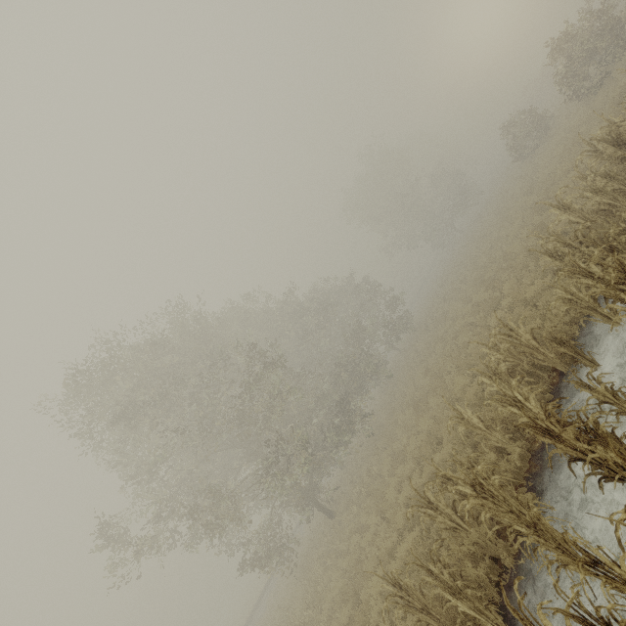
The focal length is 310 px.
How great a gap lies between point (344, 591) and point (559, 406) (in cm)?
959

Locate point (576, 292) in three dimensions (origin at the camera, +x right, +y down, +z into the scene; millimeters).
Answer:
(5300, -403, 6293)

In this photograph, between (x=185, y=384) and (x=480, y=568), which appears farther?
(x=185, y=384)

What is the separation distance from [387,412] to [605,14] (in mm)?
24751

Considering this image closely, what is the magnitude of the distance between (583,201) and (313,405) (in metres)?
18.1

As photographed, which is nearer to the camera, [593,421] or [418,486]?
[593,421]

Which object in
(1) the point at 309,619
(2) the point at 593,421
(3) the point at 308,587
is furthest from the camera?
(3) the point at 308,587

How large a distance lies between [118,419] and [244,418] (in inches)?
235

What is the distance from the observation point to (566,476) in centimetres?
548

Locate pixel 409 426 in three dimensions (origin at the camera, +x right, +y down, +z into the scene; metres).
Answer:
(4.53, 5.36, 14.72)

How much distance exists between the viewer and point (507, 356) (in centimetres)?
759

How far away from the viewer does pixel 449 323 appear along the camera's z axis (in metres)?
18.8

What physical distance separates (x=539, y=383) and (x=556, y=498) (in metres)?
2.80

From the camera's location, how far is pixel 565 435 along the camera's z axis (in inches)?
174

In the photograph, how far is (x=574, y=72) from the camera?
1738 centimetres

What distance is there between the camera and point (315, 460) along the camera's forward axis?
20.0 meters

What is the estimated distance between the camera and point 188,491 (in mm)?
20094

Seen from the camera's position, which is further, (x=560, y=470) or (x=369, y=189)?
(x=369, y=189)

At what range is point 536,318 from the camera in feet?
28.5

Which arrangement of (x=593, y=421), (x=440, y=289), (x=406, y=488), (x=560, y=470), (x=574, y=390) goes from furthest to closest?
(x=440, y=289) > (x=406, y=488) > (x=574, y=390) > (x=560, y=470) > (x=593, y=421)

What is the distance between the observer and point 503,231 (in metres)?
18.7
